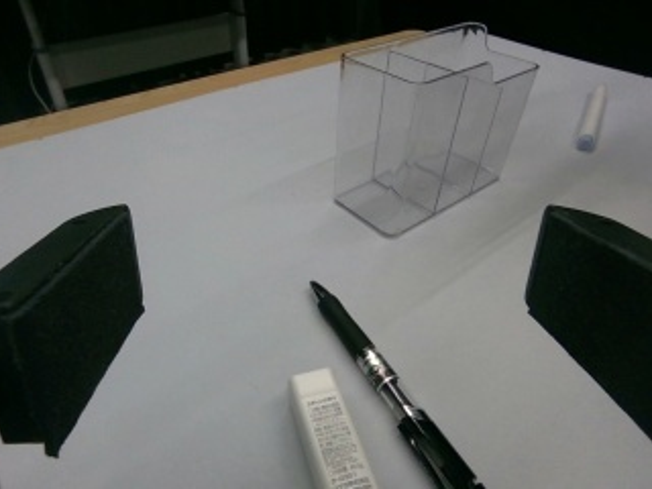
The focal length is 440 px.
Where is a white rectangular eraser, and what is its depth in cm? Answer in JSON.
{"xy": [339, 463], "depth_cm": 16.0}
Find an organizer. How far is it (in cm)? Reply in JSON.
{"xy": [435, 90], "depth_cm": 23.0}
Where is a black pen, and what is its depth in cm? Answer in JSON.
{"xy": [441, 459], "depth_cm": 17.3}
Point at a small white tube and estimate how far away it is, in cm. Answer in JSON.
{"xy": [591, 123], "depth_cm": 39.6}
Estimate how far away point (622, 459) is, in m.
0.181
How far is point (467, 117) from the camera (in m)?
0.263
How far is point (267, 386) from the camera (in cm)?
20.7
